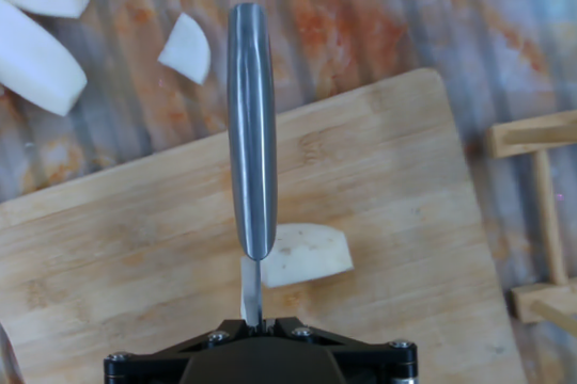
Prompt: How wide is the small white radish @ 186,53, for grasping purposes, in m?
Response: 0.031 m

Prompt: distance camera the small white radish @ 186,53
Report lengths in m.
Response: 0.331 m

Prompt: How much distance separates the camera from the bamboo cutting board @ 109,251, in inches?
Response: 13.0 in

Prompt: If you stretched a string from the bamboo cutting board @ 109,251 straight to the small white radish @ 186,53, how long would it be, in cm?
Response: 14.5 cm

